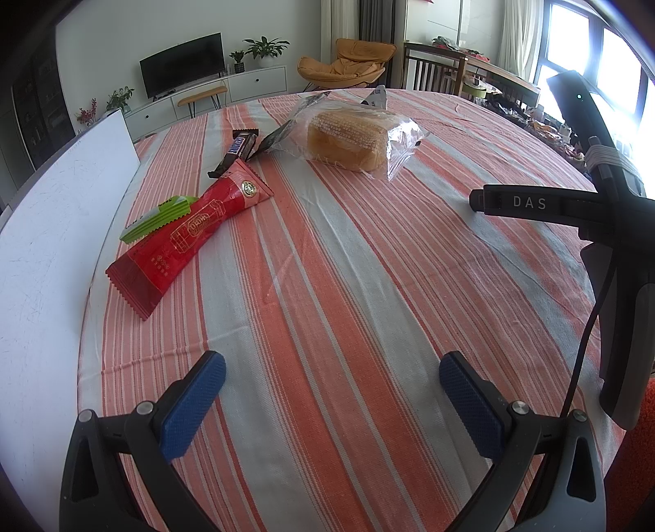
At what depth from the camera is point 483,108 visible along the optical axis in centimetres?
48.6

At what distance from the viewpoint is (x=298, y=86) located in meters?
2.093

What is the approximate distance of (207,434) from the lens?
0.090 metres

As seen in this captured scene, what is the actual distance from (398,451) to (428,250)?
4.76 inches

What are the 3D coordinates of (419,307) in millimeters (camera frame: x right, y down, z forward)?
(48, 14, 131)

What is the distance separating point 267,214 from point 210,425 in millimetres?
144

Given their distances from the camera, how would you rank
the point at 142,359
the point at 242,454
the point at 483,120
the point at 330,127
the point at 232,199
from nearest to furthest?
the point at 242,454
the point at 142,359
the point at 232,199
the point at 330,127
the point at 483,120

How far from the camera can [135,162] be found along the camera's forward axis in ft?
0.812

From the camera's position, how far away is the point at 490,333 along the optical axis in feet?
0.391

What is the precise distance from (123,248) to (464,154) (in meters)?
0.385

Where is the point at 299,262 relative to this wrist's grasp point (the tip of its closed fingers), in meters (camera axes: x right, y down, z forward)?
(-0.018, -0.046, 0.019)

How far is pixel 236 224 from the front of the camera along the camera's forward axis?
17.1cm

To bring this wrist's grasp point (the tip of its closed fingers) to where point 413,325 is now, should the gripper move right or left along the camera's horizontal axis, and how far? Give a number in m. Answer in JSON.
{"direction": "right", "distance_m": 0.043}

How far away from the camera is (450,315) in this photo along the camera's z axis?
12.8 centimetres

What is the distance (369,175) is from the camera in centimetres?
18.9

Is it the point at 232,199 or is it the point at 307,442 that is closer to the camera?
the point at 307,442

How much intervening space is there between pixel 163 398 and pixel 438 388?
11.6 centimetres

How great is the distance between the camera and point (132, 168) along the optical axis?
0.241 metres

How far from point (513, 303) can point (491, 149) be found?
0.284 metres

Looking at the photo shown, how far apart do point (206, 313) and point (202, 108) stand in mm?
2721

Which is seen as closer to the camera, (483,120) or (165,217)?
(165,217)

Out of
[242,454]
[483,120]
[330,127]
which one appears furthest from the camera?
[483,120]

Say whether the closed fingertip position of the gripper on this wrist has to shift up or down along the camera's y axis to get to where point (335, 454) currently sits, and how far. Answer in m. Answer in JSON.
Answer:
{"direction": "down", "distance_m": 0.038}

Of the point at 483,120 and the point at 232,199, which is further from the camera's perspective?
the point at 483,120

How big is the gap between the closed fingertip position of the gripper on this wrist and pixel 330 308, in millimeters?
21

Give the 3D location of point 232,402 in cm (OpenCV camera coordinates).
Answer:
(-4.5, 5.6, 10.1)

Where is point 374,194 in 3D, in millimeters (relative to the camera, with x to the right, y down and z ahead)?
(35, -70, 191)
